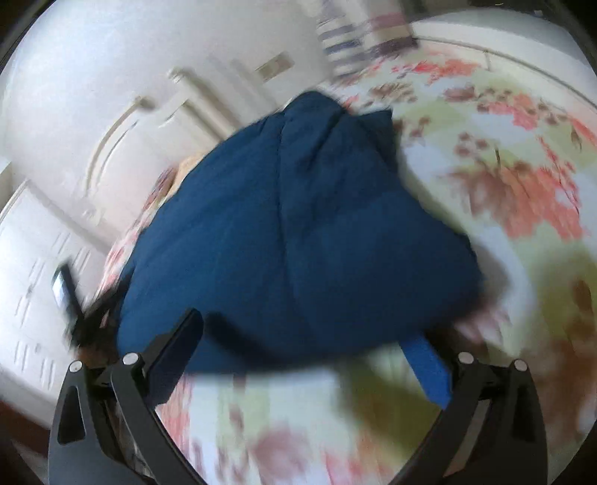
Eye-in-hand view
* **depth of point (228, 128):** 1.037 m
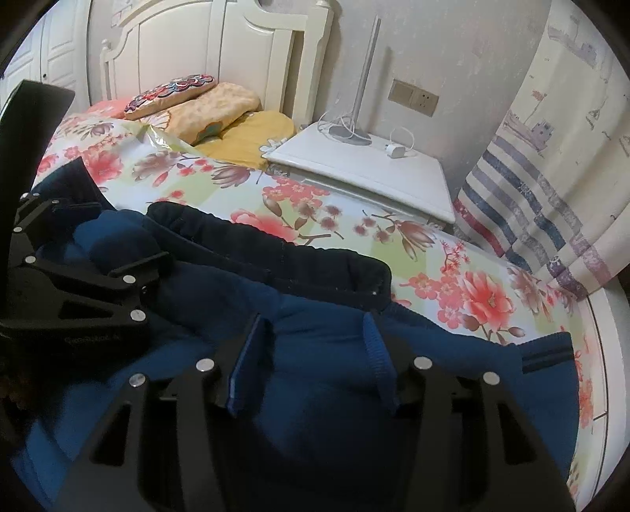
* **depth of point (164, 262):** 0.129 m
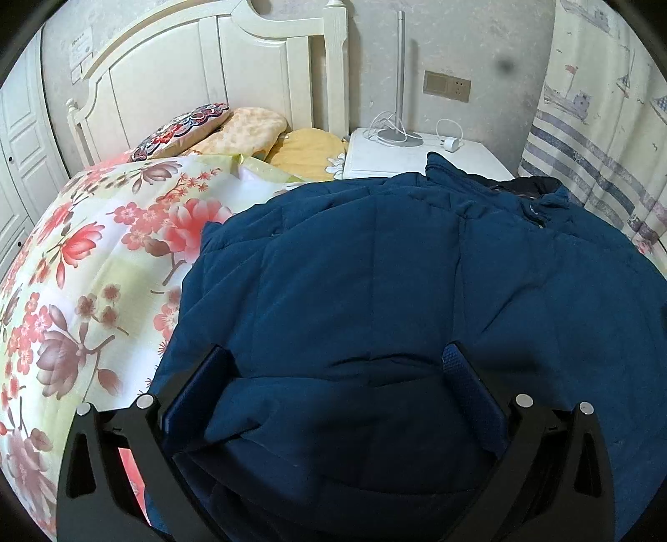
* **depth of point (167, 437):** 0.053 m
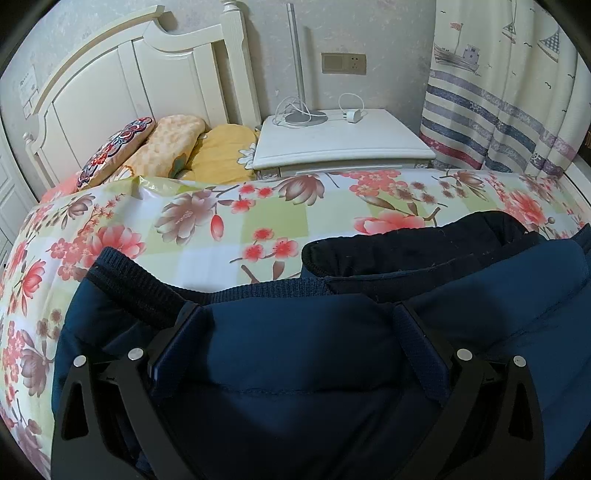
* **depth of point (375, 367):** 0.084 m
